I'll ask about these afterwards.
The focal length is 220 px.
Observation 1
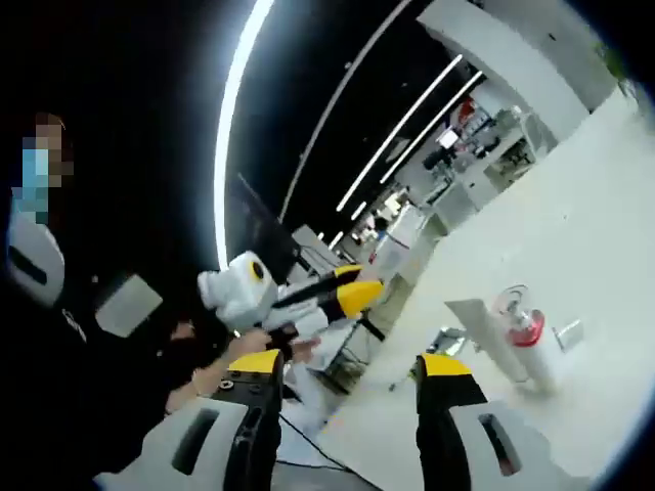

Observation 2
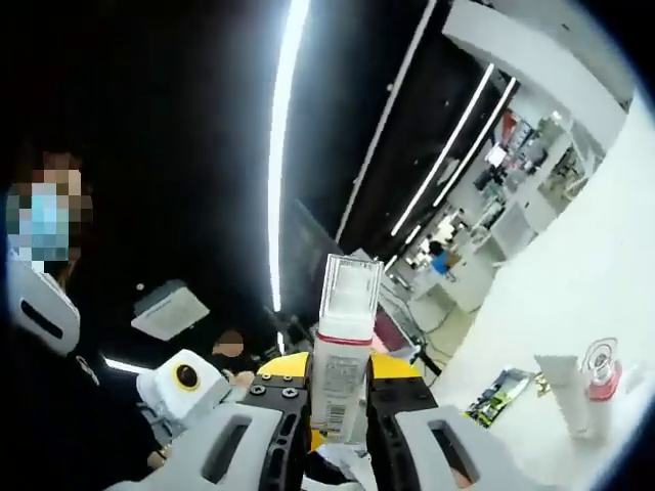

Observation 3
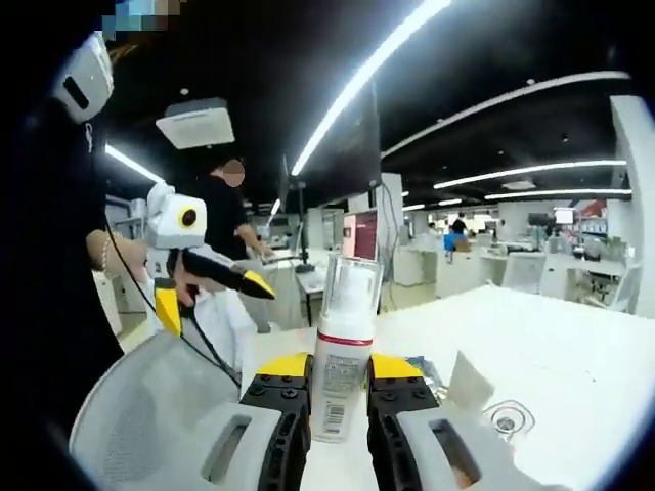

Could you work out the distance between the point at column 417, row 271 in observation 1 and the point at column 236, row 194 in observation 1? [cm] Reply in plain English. The actual distance between the point at column 417, row 271 in observation 1 and the point at column 236, row 194 in observation 1 is close to 285.8 cm.
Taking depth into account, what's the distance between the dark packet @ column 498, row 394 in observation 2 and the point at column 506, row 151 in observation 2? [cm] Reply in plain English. The estimated distance from the point at column 506, row 151 in observation 2 to the dark packet @ column 498, row 394 in observation 2 is 546.2 cm.
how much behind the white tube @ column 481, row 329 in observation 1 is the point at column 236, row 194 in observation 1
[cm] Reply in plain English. Behind the white tube @ column 481, row 329 in observation 1, at a greater camera distance, sits the point at column 236, row 194 in observation 1, by 56.8 cm.
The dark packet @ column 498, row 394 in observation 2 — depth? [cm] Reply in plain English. Seen from the camera, the dark packet @ column 498, row 394 in observation 2 lies at a depth of 29.8 cm.
